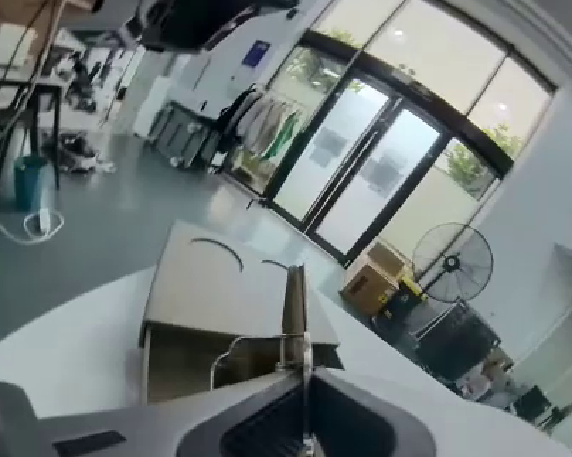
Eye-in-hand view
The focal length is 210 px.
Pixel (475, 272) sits 1.53 metres from the camera.
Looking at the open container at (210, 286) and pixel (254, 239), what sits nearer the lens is the open container at (210, 286).
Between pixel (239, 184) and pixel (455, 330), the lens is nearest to pixel (455, 330).
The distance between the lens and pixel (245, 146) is 2.85 metres.
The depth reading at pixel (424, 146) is 2.55 metres.
